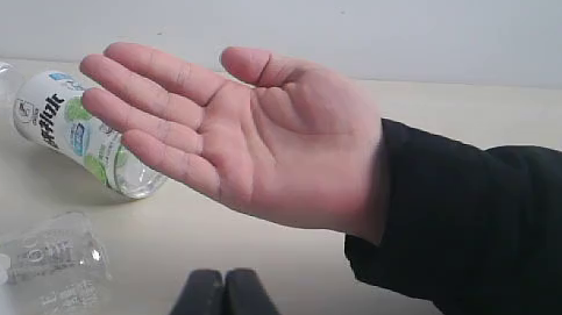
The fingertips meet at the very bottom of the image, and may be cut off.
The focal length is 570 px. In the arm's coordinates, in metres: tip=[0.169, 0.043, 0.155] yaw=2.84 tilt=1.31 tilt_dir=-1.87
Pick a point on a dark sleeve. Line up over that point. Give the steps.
Dark sleeve: pixel (484, 244)
Spot straight below the gripper: below the picture
Offset right in the picture ≈ 0.111 m
Offset up in the picture ≈ 0.095 m
Picture right, in the arm's axes = (cos(yaw), sin(yaw)) = (cos(2.84), sin(2.84)) = (-0.955, 0.297)
Picture up, in the arm's axes = (-sin(yaw), cos(yaw)) = (-0.297, -0.955)
Move = offset right * picture right + offset up * picture up = 0.111 * (-0.955, 0.297) + 0.095 * (-0.297, -0.955) = (-0.134, -0.058) m
Target = tip + move = (0.169, 0.043) + (-0.134, -0.058) = (0.035, -0.015) m
Distance to move = sqrt((-0.134)^2 + (-0.058)^2) = 0.146 m
Already lined up (within 0.02 m)? 0.146 >= 0.02, so no
